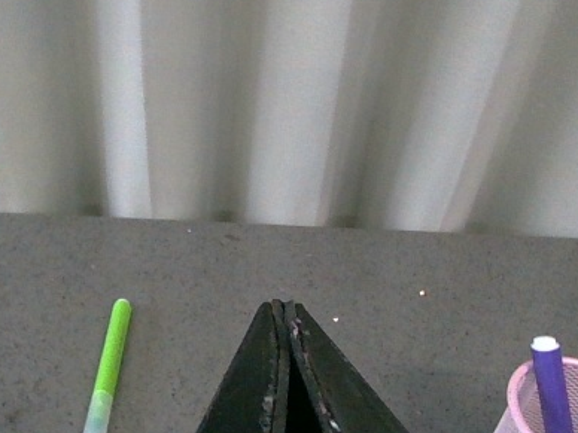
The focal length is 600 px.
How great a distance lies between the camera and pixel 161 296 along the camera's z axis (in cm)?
52.6

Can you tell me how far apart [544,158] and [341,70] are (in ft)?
0.838

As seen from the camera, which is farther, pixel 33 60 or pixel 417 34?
pixel 417 34

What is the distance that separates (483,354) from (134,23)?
0.407 m

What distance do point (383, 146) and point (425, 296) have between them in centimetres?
16.3

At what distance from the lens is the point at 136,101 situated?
1.764 feet

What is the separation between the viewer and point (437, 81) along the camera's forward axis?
574 mm

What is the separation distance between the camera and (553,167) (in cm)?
65.1

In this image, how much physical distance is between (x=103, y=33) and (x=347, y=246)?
1.046 ft

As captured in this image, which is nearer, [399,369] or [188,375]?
[188,375]

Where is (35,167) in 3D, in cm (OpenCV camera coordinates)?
(-26.2, -5.1, 58.8)

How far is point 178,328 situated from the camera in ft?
1.627

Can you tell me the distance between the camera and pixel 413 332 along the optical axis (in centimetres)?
53.1

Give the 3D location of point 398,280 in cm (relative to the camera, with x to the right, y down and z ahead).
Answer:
(10.4, 6.1, 59.0)

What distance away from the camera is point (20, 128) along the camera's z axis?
1.818 ft

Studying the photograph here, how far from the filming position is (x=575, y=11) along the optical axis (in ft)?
1.855

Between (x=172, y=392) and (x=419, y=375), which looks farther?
(x=419, y=375)

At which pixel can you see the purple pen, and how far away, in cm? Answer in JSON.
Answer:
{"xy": [554, 399], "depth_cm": 36.9}
